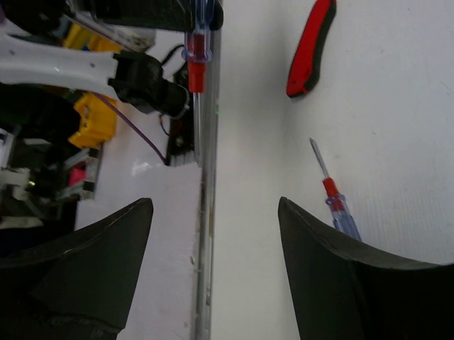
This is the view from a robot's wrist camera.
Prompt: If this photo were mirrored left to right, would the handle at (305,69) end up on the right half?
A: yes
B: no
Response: B: no

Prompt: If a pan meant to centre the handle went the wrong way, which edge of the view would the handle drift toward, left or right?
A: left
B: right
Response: B: right

